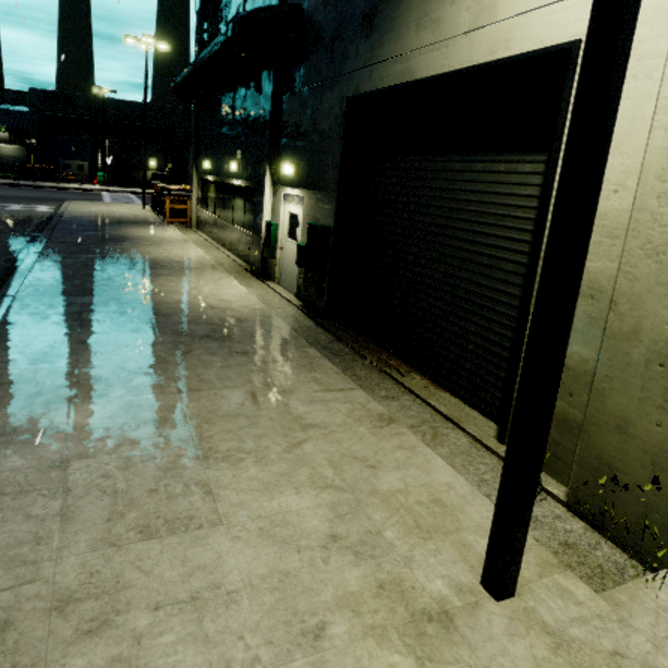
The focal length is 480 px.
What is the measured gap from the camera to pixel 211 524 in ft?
13.5

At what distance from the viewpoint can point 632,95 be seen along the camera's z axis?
440cm

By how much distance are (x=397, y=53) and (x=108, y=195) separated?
40.2 metres

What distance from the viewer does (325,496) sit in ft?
15.3

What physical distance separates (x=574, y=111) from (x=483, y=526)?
3469 millimetres

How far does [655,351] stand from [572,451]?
4.96 ft

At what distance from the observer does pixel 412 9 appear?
23.0ft

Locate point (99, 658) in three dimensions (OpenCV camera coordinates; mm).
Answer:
(-1403, 1898, 2983)

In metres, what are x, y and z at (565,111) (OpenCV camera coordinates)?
(2.40, -2.34, 4.96)

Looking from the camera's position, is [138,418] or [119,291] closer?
[138,418]

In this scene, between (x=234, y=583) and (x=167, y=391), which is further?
(x=167, y=391)

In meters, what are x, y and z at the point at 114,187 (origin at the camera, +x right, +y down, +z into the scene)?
(-23.40, -15.59, 47.77)

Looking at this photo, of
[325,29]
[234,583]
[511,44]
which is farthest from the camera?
[325,29]

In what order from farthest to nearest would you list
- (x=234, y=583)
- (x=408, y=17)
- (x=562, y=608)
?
(x=408, y=17) > (x=562, y=608) > (x=234, y=583)

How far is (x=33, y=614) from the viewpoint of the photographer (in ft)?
10.4

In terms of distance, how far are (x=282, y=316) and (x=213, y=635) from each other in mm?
7580

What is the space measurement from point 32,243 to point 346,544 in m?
16.4

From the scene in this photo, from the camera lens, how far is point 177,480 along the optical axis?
4.60 m

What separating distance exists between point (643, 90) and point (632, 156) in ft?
1.90

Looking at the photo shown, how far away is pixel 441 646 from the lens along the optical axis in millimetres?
3423

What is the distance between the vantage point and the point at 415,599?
373 centimetres

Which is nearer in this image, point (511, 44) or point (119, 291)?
point (511, 44)

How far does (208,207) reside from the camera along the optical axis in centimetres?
2065
